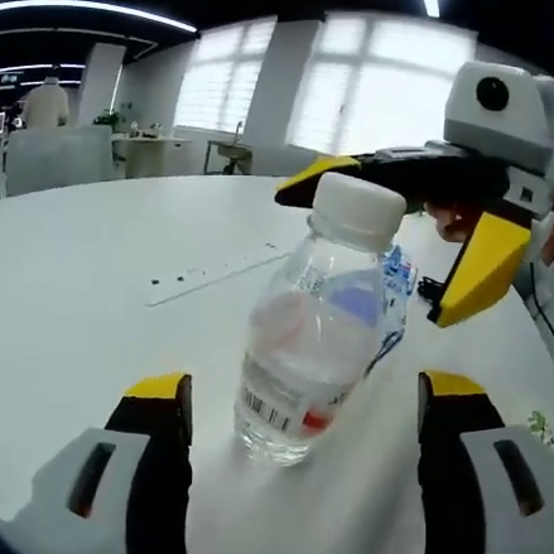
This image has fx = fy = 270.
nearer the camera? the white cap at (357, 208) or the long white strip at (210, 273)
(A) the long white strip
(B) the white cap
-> B
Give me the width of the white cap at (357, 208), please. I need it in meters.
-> 0.021 meters
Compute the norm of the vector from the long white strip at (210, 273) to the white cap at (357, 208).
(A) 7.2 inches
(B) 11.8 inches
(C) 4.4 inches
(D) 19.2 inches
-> B
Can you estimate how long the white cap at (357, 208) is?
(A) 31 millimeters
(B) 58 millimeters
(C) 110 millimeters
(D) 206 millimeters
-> A
